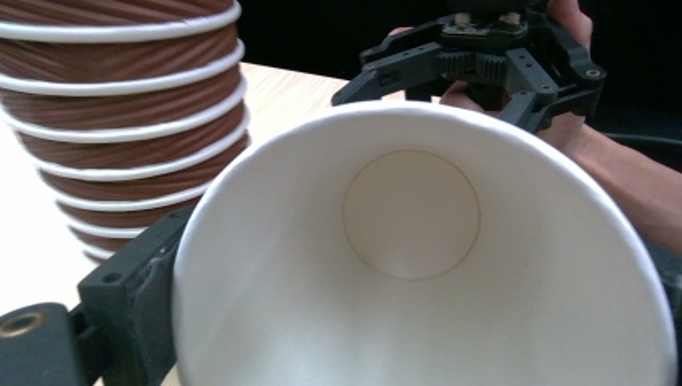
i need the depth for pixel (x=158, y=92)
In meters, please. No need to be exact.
Looks like 0.11 m.
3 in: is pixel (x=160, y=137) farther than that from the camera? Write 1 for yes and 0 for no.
1
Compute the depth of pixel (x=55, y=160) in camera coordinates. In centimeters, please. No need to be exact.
12 cm, roughly.
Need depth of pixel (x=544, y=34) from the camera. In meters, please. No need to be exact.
It's 0.19 m away.
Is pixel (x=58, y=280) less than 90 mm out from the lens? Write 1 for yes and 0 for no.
0
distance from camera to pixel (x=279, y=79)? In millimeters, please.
Looks like 522 mm.
